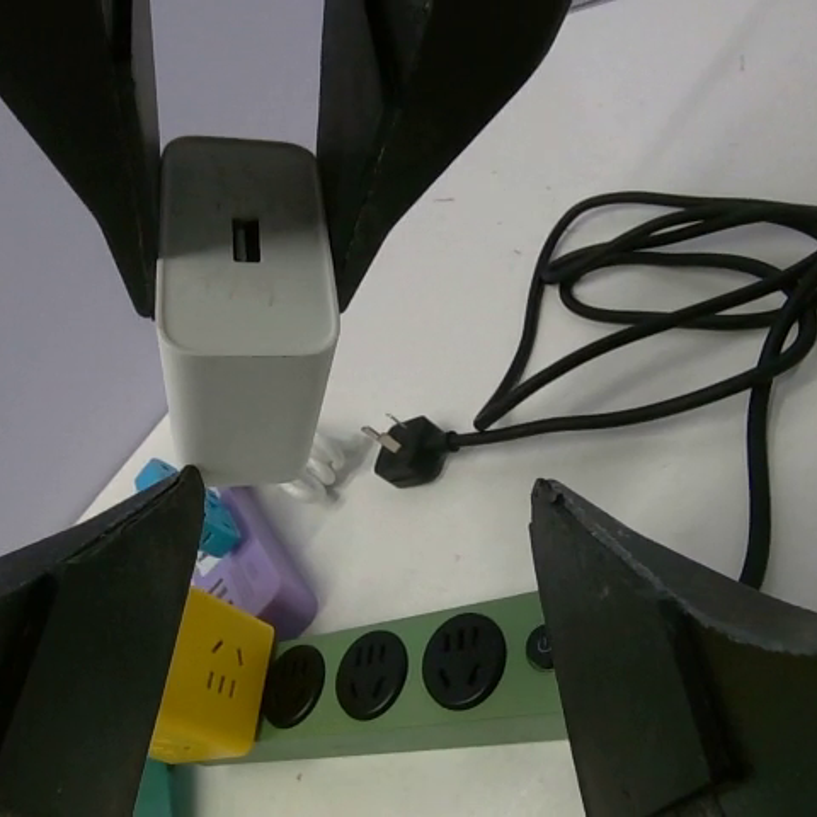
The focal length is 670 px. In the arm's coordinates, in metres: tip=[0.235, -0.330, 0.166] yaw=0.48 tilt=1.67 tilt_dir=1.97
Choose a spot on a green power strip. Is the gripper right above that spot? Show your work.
Green power strip: at (521, 710)
Spot straight below the gripper: (365, 492)
Gap right in the picture ≈ -0.026 m (measured in the arm's xy plane; from this camera angle, the point appears right of the landing spot)
Gap up in the picture ≈ 0.000 m
Picture right, in the arm's axes = (cos(yaw), sin(yaw)) = (cos(0.48), sin(0.48)) = (0.887, 0.462)
Picture up, in the arm's axes = (-sin(yaw), cos(yaw)) = (-0.462, 0.887)
Move = gap right * picture right + gap up * picture up = -0.026 * (0.887, 0.462) + 0.000 * (-0.462, 0.887) = (-0.023, -0.012) m
New position = tip + move = (0.235, -0.330) + (-0.023, -0.012) = (0.212, -0.342) m
Length of the move = sqrt((-0.023)^2 + (-0.012)^2) = 0.026 m
Lined up (within 0.02 m)? 0.026 >= 0.02, so no
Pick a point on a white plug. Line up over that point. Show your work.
White plug: at (245, 271)
Spot straight below the gripper: (365, 492)
Gap right in the picture ≈ 0.014 m (measured in the arm's xy plane; from this camera angle, the point appears left of the landing spot)
Gap up in the picture ≈ 0.006 m
Picture right, in the arm's axes = (cos(yaw), sin(yaw)) = (cos(0.48), sin(0.48)) = (0.887, 0.462)
Picture up, in the arm's axes = (-sin(yaw), cos(yaw)) = (-0.462, 0.887)
Move = gap right * picture right + gap up * picture up = 0.014 * (0.887, 0.462) + 0.006 * (-0.462, 0.887) = (0.010, 0.012) m
New position = tip + move = (0.235, -0.330) + (0.010, 0.012) = (0.245, -0.318) m
Length of the move = sqrt(0.010^2 + 0.012^2) = 0.016 m
Lined up before moving (within 0.02 m)? 0.016 < 0.02, so yes
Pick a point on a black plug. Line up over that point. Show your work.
Black plug: at (416, 450)
Spot straight below the gripper: (365, 492)
Gap right in the picture ≈ -0.068 m (measured in the arm's xy plane; from this camera angle, the point appears right of the landing spot)
Gap up in the picture ≈ 0.148 m
Picture right, in the arm's axes = (cos(yaw), sin(yaw)) = (cos(0.48), sin(0.48)) = (0.887, 0.462)
Picture up, in the arm's axes = (-sin(yaw), cos(yaw)) = (-0.462, 0.887)
Move = gap right * picture right + gap up * picture up = -0.068 * (0.887, 0.462) + 0.148 * (-0.462, 0.887) = (-0.129, 0.100) m
New position = tip + move = (0.235, -0.330) + (-0.129, 0.100) = (0.106, -0.230) m
Length of the move = sqrt((-0.129)^2 + 0.100^2) = 0.163 m
Lined up before moving (within 0.02 m)? 0.163 >= 0.02, so no
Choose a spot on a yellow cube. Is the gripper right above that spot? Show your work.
Yellow cube: at (208, 719)
Spot straight below the gripper: (365, 492)
Gap right in the picture ≈ -0.155 m
Gap up in the picture ≈ 0.016 m (measured in the arm's xy plane; from this camera angle, the point appears below the landing spot)
Picture right, in the arm's axes = (cos(yaw), sin(yaw)) = (cos(0.48), sin(0.48)) = (0.887, 0.462)
Picture up, in the arm's axes = (-sin(yaw), cos(yaw)) = (-0.462, 0.887)
Move = gap right * picture right + gap up * picture up = -0.155 * (0.887, 0.462) + 0.016 * (-0.462, 0.887) = (-0.145, -0.057) m
New position = tip + move = (0.235, -0.330) + (-0.145, -0.057) = (0.090, -0.387) m
Length of the move = sqrt((-0.145)^2 + (-0.057)^2) = 0.156 m
Lined up (within 0.02 m)? 0.156 >= 0.02, so no
